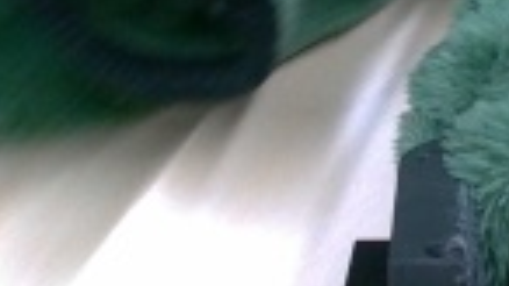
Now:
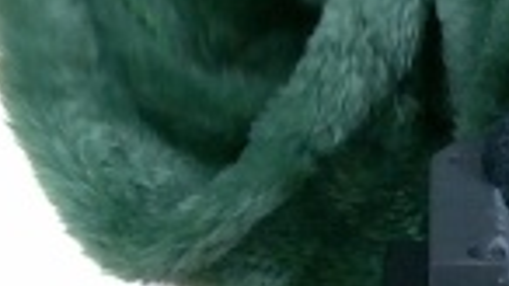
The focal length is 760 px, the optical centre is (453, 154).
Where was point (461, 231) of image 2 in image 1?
on the gripper
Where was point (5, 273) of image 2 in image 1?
out of view
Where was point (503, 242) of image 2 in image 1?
on the gripper
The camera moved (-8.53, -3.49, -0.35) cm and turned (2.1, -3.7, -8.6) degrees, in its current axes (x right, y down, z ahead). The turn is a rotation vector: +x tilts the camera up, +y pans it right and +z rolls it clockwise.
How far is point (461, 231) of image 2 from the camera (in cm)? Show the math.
Match in image 1: it moves with the camera, so can't triangulate
Estimated depth ≈ 8.3 cm
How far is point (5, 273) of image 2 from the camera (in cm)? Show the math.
Match in image 1: out of view, so can't triangulate
Estimated depth ≈ 14.5 cm
